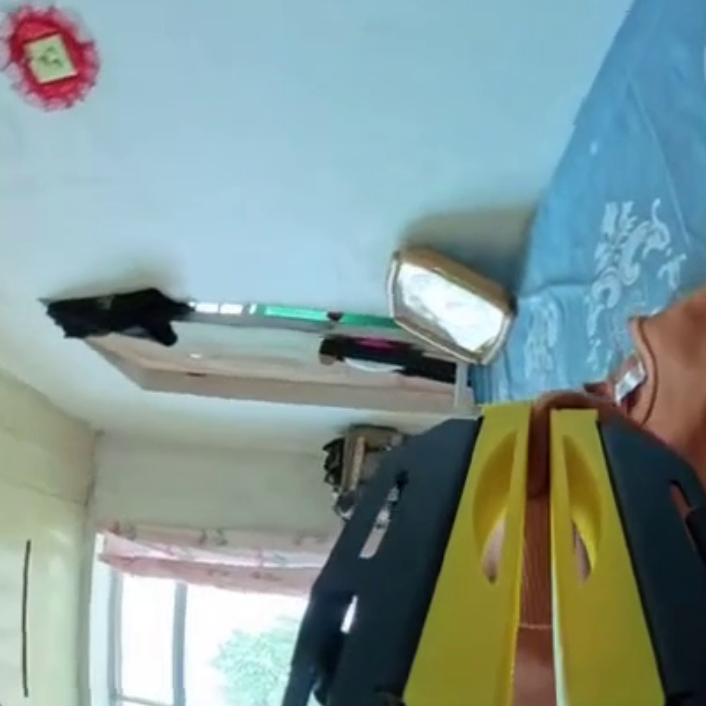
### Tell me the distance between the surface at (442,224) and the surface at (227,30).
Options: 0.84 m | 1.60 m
0.84 m

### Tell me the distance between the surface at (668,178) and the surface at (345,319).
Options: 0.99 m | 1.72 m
1.72 m

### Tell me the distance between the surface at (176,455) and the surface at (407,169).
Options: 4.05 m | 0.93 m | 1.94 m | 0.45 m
4.05 m

